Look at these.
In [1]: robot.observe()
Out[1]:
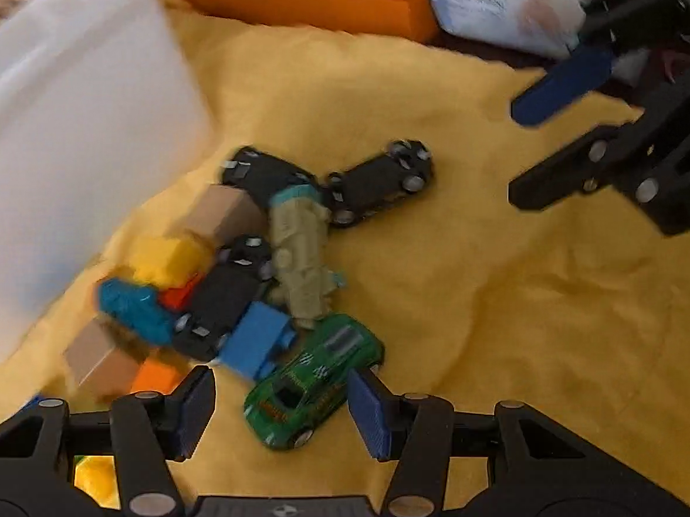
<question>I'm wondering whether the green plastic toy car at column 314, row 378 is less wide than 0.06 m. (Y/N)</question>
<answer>Y</answer>
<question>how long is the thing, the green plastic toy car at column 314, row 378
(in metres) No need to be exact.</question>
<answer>0.06 m</answer>
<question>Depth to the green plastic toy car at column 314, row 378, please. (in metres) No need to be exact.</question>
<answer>0.16 m</answer>
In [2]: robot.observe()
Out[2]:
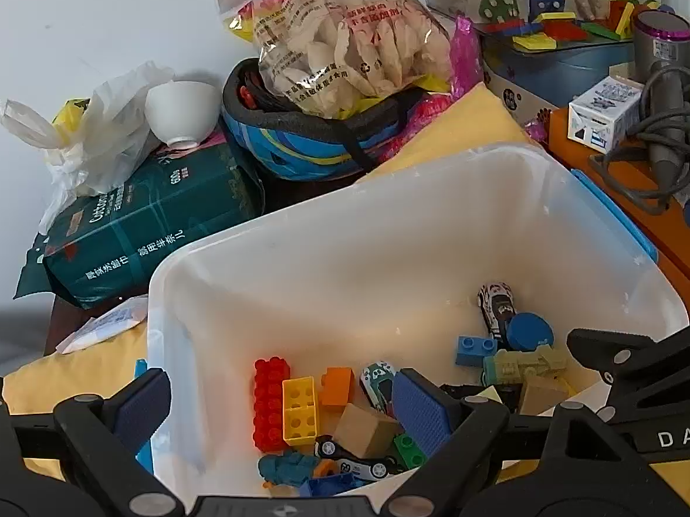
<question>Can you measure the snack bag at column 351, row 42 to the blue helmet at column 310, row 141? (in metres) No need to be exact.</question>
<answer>0.12 m</answer>
